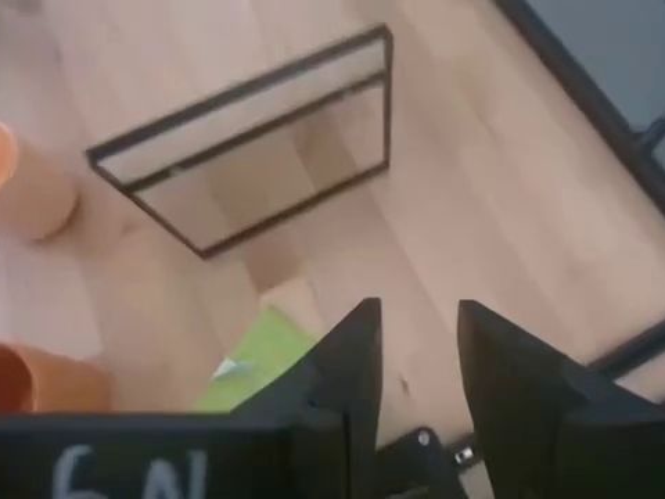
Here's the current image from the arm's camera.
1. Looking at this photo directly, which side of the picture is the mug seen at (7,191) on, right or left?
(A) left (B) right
(A)
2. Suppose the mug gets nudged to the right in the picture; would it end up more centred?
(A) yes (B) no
(A)
